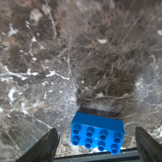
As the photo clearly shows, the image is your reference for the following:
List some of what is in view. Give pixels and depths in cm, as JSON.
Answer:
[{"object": "blue eight-stud brick", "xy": [97, 133], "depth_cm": 10.7}, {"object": "table", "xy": [94, 56], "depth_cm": 10.2}]

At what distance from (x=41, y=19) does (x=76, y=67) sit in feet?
0.20

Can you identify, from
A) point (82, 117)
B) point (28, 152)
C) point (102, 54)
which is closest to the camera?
point (28, 152)

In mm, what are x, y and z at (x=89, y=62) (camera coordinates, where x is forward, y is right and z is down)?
(106, 10, -20)

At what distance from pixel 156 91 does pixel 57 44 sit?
126mm

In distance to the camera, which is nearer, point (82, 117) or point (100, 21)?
point (100, 21)

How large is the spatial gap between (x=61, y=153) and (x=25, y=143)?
0.220ft

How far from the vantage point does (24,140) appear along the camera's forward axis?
0.18 meters

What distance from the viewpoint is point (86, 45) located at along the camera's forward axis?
102 mm

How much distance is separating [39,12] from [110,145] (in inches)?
6.38

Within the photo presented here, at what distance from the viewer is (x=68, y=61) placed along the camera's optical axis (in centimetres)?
11.3

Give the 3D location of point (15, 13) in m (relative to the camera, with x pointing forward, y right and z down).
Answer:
(0.116, -0.071, -0.070)

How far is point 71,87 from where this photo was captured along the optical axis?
122mm

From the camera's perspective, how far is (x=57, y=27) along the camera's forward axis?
0.11m

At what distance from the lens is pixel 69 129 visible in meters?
0.14

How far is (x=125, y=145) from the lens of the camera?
124mm

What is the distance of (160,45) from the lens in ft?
0.26

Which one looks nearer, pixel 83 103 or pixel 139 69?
pixel 139 69
